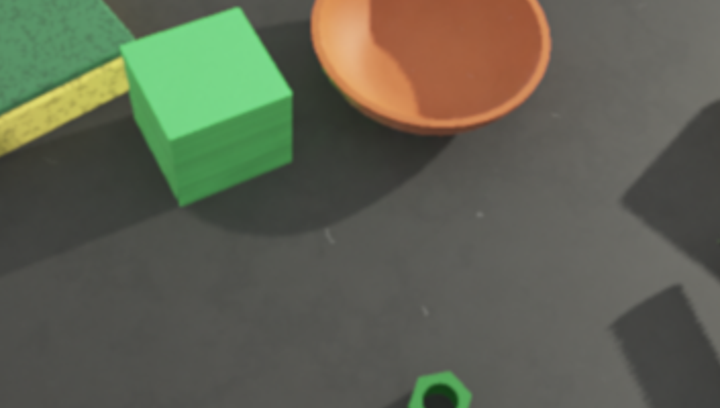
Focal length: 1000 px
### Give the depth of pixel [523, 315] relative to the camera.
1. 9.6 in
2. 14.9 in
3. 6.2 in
2.

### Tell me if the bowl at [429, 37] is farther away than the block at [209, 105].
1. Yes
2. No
1.

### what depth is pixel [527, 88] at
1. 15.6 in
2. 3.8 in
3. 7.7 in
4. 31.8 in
1.

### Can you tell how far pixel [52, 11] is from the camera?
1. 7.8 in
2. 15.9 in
2.

